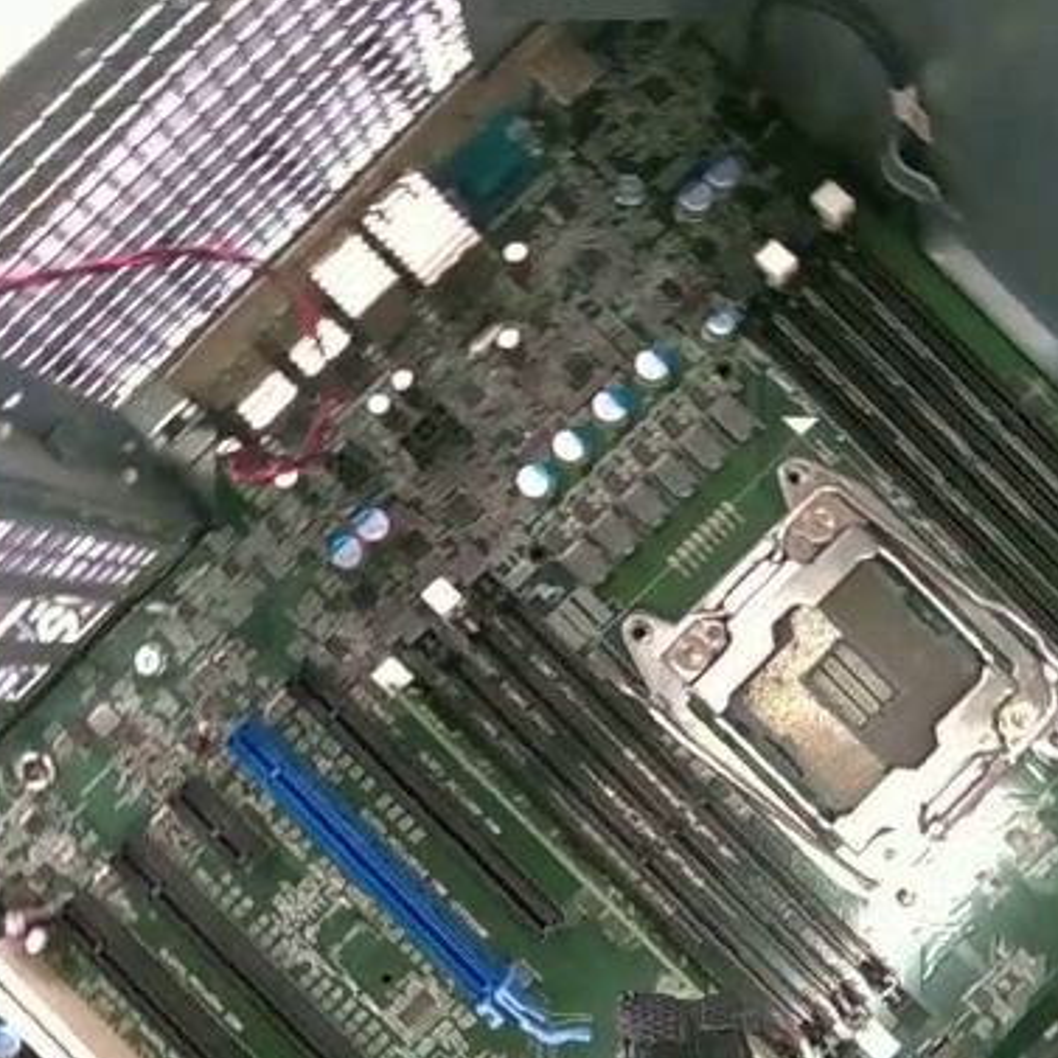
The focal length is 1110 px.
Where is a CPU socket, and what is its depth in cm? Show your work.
Position in the image: (843, 677)
Opposite edges: (736, 566), (976, 798)
Span in the image = sqrt((976 - 736)**2 + (798 - 566)**2) = 334 px
Physical span ~ 8.4 cm
Distance from the camera = focal length * physical span / span in the image = 1110 * 8.4 / 334 = 27.9 cm
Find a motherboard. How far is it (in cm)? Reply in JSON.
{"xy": [705, 635], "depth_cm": 27.9}
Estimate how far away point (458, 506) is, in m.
0.284
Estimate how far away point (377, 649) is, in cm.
28.3
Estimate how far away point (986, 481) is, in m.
0.282
